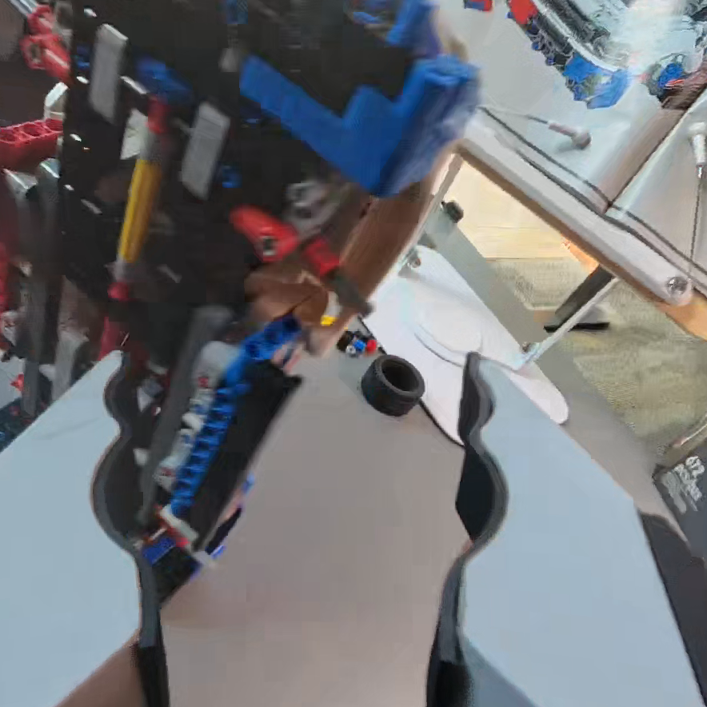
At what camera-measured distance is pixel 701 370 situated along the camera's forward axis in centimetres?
265.1

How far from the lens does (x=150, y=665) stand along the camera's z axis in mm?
68

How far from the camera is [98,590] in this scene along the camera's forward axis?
0.072 m

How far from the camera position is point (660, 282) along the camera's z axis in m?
0.425

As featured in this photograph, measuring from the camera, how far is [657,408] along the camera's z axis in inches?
88.25

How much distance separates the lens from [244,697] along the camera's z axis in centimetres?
28.0

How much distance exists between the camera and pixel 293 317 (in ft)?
0.505

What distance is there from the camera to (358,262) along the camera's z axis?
0.148m

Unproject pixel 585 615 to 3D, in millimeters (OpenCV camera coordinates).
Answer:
(26, 31, 74)

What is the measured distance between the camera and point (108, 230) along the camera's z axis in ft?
0.556
